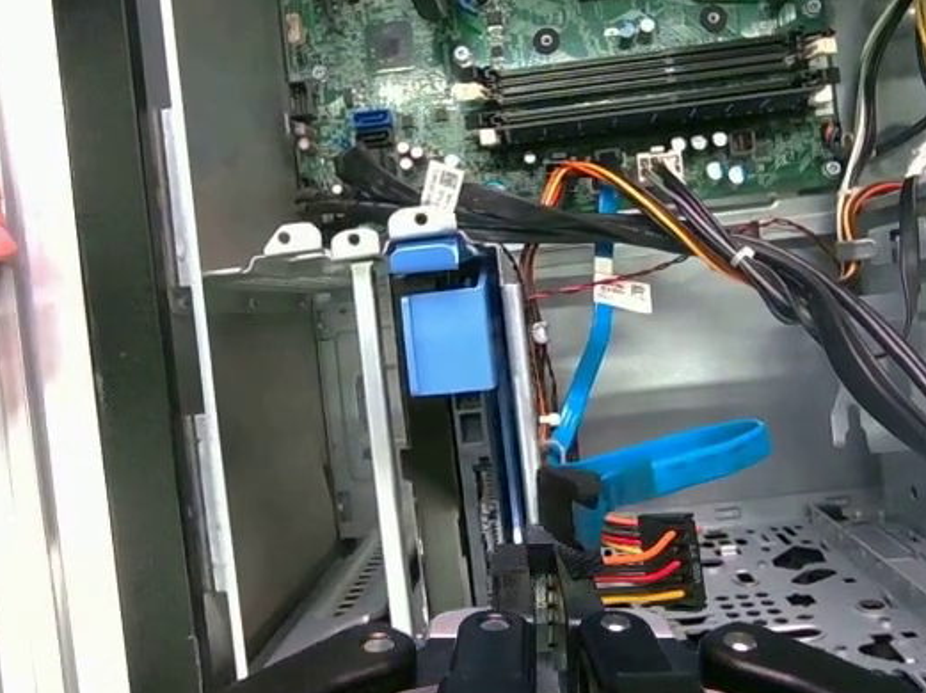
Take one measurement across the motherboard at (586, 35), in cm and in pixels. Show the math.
Actual span ≈ 24.4 cm
Endpoints: (283, 35), (830, 35)
Apparent span = 830 - 283 = 547 px
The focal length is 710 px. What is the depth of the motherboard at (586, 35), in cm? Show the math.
Depth = focal length · actual span / apparent span = 710 · 24.4 / 547 = 31.7 cm
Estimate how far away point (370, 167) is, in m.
0.267
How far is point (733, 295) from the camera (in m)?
0.333
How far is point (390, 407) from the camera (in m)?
0.188
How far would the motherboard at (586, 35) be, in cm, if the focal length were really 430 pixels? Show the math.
Depth = focal length · actual span / apparent span = 430 · 24.4 / 547 = 19.2 cm
